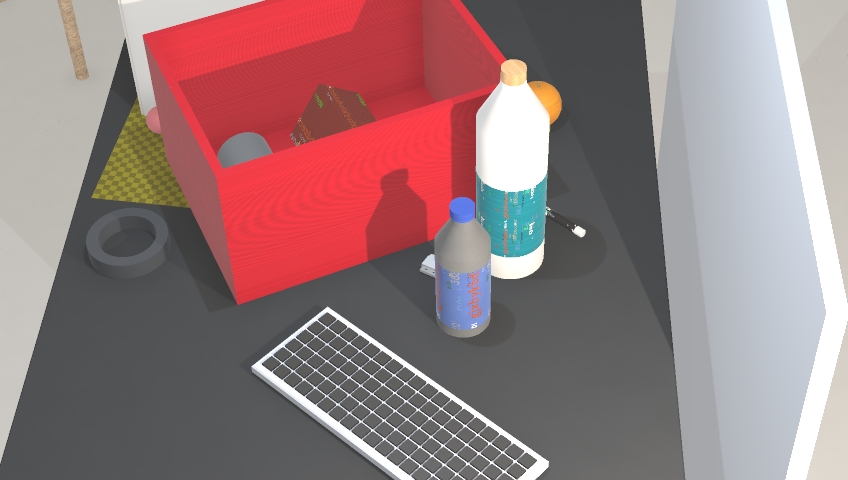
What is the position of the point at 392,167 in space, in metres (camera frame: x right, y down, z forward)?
(-0.039, -0.090, 1.878)

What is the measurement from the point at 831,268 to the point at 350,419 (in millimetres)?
624

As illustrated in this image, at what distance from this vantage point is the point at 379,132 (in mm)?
1830

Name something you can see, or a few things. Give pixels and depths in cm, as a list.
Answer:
- keyboard (390, 407): 178.7 cm

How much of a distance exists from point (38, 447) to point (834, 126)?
79.04 inches

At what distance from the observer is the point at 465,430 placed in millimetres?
1757

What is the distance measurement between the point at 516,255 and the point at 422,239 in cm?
14.2

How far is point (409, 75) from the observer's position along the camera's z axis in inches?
86.14

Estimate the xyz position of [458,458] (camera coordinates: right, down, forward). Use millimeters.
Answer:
(39, 249, 1730)

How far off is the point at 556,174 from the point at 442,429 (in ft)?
1.554

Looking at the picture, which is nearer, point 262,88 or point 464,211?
point 464,211

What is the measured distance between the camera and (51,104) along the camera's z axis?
10.918ft

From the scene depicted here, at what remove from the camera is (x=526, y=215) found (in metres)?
1.868

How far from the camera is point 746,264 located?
1.795 meters

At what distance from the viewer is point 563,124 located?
7.062ft

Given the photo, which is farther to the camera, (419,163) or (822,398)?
(419,163)

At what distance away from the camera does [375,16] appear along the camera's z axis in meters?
2.089

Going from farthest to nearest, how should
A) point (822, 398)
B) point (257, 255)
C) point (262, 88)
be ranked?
point (262, 88) → point (257, 255) → point (822, 398)
